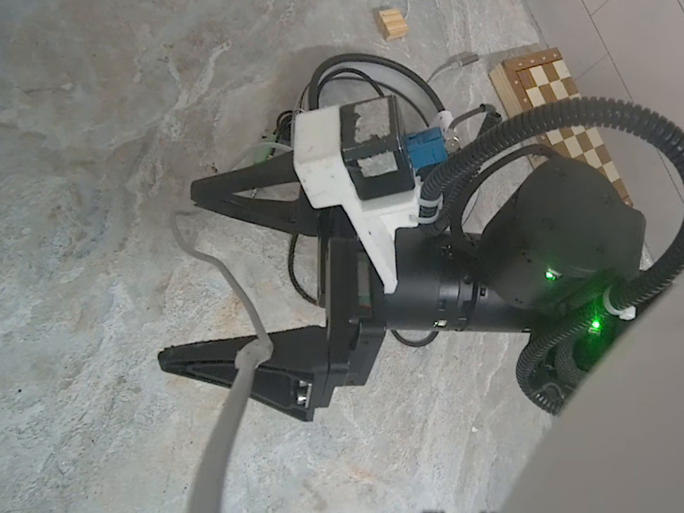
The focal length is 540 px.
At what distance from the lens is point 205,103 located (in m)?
0.55

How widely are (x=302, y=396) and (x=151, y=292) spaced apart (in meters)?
0.24

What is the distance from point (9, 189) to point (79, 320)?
0.11 meters

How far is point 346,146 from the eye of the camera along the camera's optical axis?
0.724ft

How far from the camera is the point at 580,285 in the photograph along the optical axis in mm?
245

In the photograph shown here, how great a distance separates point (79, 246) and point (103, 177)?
58 mm

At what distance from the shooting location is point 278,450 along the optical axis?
492mm

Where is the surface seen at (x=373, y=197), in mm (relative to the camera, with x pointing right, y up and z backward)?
(15, 23, -235)

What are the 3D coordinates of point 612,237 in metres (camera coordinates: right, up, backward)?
(0.133, 0.008, -0.243)

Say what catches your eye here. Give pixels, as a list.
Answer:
- cable [213,466]

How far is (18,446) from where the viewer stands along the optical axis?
440 mm

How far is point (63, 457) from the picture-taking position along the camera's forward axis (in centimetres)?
44.6

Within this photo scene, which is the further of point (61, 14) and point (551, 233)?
point (61, 14)

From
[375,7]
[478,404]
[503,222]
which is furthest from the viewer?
[375,7]

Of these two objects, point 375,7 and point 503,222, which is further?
point 375,7

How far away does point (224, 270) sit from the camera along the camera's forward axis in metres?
0.51

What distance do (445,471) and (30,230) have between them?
0.41 m

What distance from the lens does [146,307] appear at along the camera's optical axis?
48.9cm
